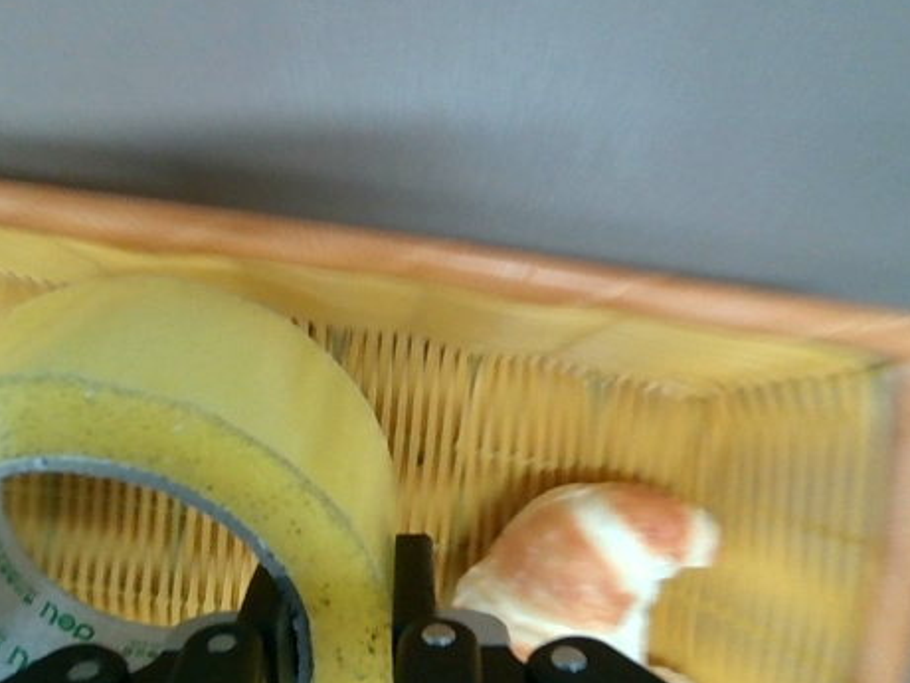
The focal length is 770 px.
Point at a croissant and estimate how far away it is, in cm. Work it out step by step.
Location: (584, 561)
Endpoints: (512, 517), (652, 611)
Apparent span = √((652 − 512)² + (611 − 517)²) = 169 px
Physical span ≈ 4.9 cm
Distance = focal length × physical span ÷ apparent span = 770 × 4.9 ÷ 169 = 22.3 cm
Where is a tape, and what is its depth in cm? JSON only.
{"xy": [101, 434], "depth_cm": 11.2}
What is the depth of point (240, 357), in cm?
12.9
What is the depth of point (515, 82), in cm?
23.6
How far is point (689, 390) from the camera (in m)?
0.242
